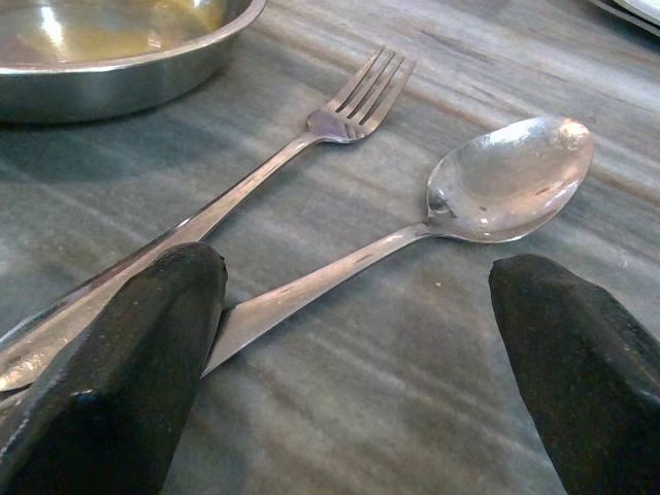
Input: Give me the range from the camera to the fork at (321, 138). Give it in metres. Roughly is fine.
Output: approximately 0.14 m
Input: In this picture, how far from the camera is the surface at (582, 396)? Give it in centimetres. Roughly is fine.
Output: approximately 6 cm
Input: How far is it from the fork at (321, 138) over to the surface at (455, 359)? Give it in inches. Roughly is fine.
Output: approximately 3 in
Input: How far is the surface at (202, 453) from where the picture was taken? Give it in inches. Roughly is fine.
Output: approximately 3 in
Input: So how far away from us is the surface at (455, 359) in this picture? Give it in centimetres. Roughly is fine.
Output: approximately 10 cm
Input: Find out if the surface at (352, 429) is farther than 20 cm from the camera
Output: no
